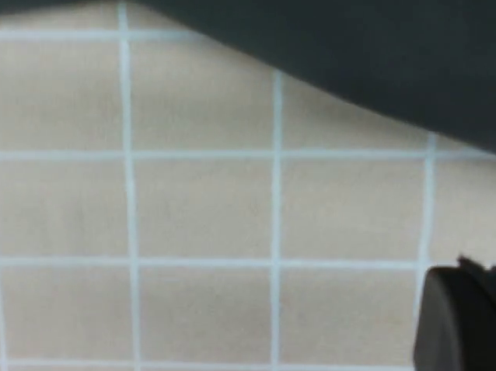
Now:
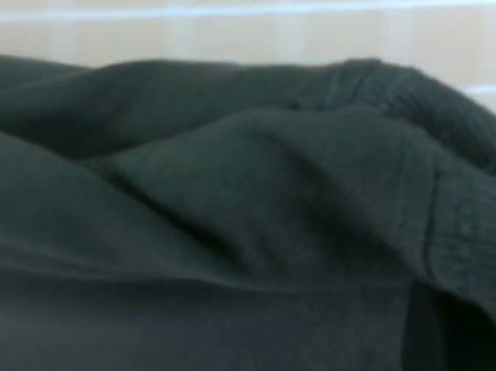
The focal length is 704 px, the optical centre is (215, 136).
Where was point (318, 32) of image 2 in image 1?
out of view
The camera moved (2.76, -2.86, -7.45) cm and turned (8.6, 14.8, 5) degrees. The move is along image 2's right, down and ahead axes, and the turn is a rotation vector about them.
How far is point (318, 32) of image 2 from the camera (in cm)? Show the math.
Same point in image 1: out of view, so can't triangulate
Estimated depth ≈ 29.6 cm
